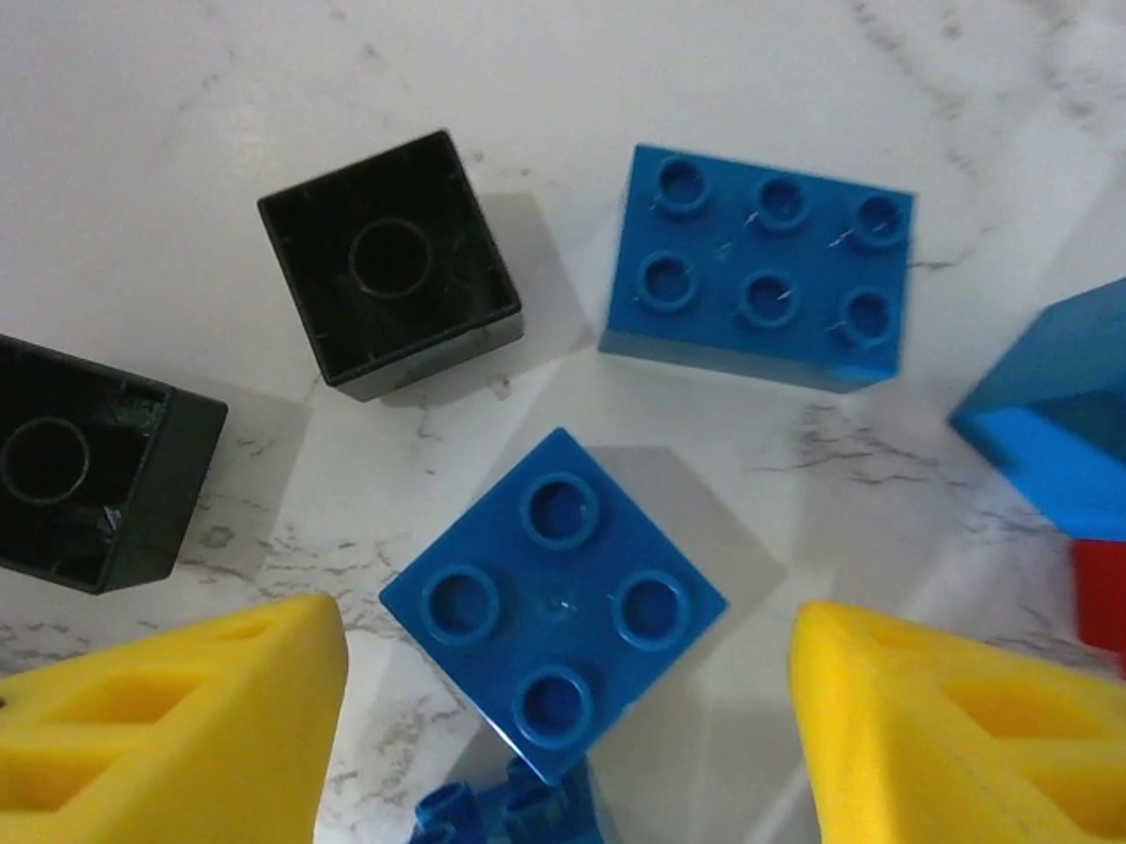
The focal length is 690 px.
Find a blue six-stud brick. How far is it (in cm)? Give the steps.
Pixel: (760, 264)
Edges: (619, 247), (905, 297)
Size in the image = sqrt((905 - 619)^2 + (297 - 247)^2) = 290 px
True size ≈ 4.7 cm
Depth = focal length * true size / size in the image = 690 * 4.7 / 290 = 11.2 cm
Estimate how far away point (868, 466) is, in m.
0.13
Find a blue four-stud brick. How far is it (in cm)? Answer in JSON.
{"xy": [555, 598], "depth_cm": 8.3}
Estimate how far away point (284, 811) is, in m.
0.08
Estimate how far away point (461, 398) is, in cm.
12.6
